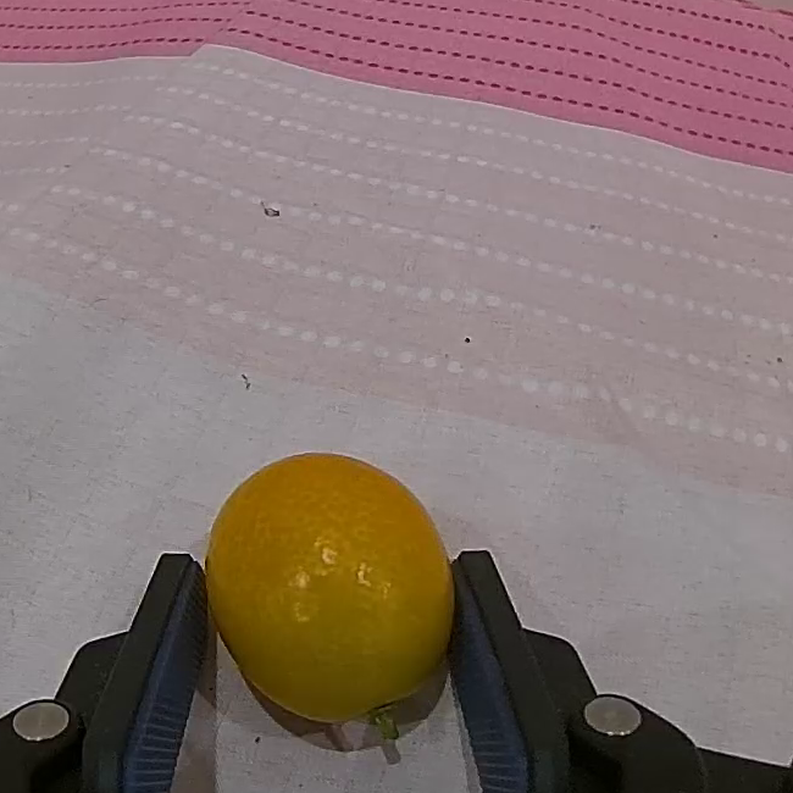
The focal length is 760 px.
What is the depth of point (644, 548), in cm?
13.0
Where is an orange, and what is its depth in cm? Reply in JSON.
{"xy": [327, 558], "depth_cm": 9.5}
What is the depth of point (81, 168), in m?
0.204
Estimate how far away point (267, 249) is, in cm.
18.1
